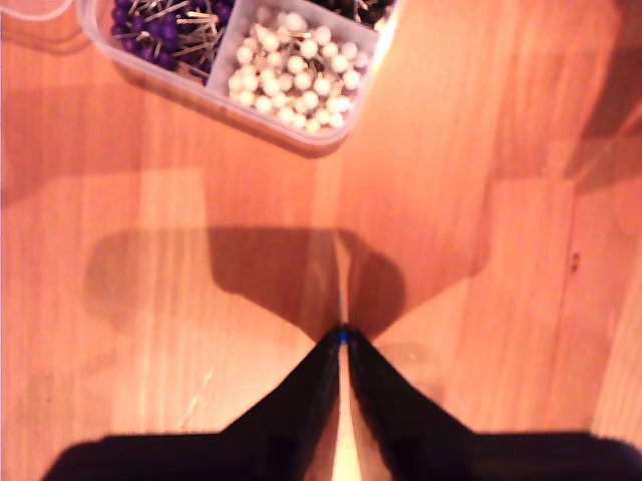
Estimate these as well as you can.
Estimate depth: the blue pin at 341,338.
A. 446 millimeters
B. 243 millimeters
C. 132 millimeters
C
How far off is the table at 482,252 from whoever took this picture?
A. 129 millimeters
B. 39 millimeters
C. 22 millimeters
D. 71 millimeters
A
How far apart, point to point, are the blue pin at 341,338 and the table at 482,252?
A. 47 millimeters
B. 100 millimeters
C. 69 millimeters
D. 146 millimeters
A
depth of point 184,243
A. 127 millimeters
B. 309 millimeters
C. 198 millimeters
A
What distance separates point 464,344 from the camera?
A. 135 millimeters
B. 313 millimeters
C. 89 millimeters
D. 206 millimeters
A
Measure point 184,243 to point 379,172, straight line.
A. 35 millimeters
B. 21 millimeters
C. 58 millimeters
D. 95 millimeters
C
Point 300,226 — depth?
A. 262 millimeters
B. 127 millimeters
B
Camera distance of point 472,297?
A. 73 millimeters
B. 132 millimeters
B
